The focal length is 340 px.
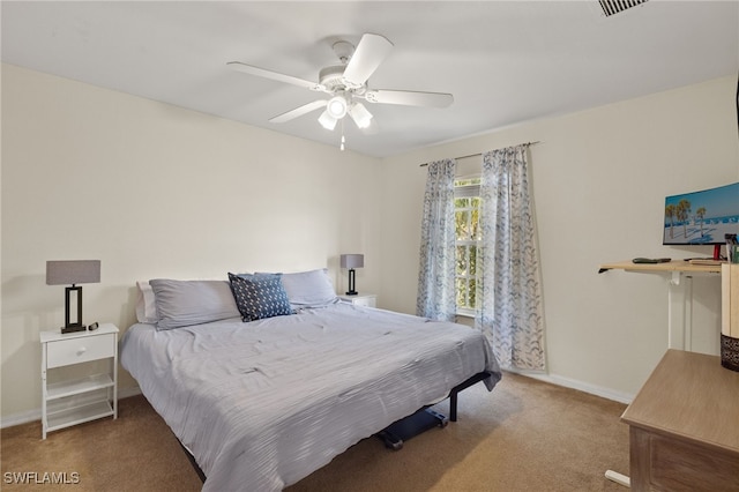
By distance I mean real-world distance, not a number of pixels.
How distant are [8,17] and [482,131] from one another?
3.68 metres

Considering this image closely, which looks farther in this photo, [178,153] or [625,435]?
[178,153]

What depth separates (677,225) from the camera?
93.0 inches

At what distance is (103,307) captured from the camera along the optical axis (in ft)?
8.89

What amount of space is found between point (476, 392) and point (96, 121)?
3865mm

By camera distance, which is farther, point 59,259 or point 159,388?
point 59,259

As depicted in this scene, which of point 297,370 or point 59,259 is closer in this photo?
point 297,370

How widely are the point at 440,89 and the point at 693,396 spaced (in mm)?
2377

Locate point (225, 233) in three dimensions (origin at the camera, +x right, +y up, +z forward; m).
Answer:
(-1.45, 0.12, 3.38)

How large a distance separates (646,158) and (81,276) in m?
4.39

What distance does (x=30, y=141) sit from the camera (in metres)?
2.41

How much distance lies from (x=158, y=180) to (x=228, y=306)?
4.20 ft

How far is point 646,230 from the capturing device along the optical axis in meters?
2.74

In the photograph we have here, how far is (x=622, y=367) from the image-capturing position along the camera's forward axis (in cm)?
283

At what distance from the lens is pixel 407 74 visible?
240 centimetres

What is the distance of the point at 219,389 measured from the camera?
1.50 metres

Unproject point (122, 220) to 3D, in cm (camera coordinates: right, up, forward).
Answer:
(-205, 22, 279)

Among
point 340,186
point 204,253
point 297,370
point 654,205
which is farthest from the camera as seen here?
point 340,186

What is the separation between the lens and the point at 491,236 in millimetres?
3553

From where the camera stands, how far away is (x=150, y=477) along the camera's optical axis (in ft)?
6.03

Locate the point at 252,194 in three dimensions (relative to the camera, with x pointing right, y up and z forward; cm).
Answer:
(-125, 55, 357)

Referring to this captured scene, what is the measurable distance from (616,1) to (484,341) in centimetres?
214

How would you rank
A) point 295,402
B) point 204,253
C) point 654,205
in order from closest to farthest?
1. point 295,402
2. point 654,205
3. point 204,253
